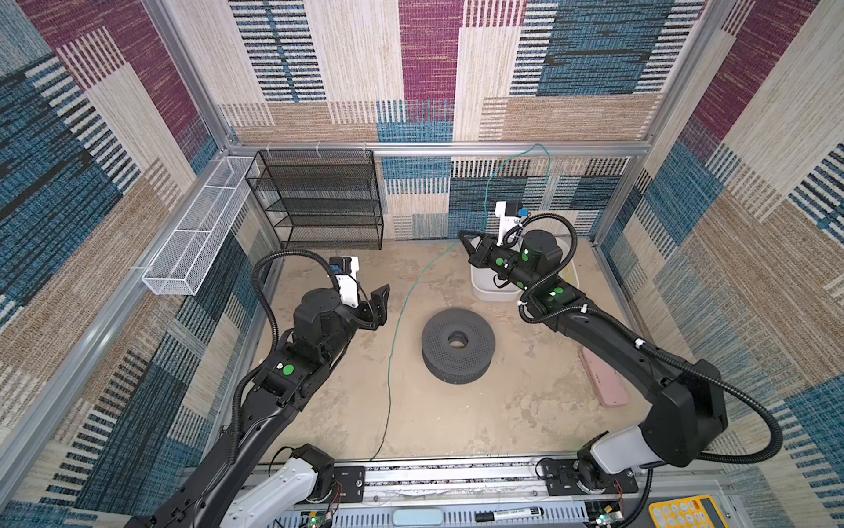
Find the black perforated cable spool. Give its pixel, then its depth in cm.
(469, 364), 86.1 cm
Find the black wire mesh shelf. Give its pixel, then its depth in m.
(311, 199), 1.127 m
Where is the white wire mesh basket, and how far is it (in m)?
(173, 270), 0.702 m
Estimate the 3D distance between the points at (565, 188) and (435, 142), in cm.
47.9
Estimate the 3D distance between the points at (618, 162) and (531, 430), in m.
0.85
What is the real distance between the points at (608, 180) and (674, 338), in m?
0.53
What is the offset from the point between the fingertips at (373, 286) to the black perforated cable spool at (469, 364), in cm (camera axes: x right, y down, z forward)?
22.2, 20.7, 16.2
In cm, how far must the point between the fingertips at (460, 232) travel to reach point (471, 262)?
9.8
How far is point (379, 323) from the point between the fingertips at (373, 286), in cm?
10.2
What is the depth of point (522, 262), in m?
0.61
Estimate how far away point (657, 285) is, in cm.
96.8
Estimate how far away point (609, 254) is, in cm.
122.0
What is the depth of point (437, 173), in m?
1.07
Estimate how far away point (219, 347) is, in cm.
90.1
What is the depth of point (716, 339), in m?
0.77
